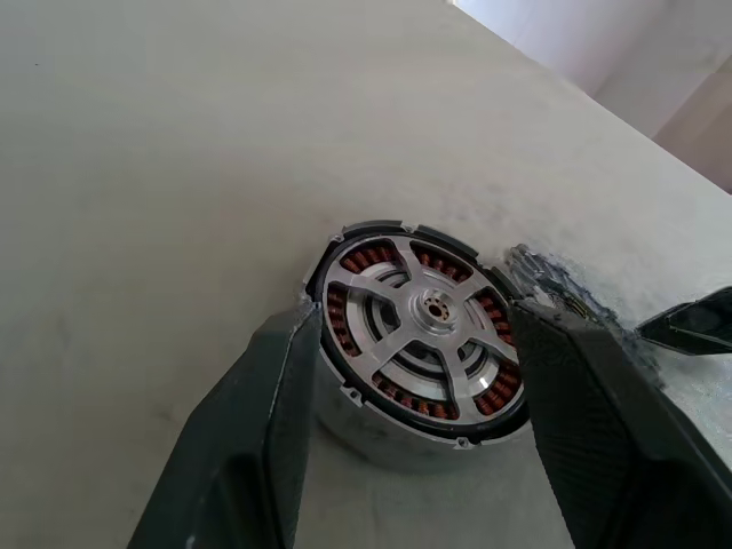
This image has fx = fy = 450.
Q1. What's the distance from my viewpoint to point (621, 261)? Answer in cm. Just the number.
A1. 28

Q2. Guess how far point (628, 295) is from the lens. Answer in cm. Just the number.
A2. 26

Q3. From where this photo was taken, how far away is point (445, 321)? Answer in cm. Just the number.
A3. 15

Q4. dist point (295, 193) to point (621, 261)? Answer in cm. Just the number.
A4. 21

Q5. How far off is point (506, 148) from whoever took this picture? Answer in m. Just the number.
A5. 0.35

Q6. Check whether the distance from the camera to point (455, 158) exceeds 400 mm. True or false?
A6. False.

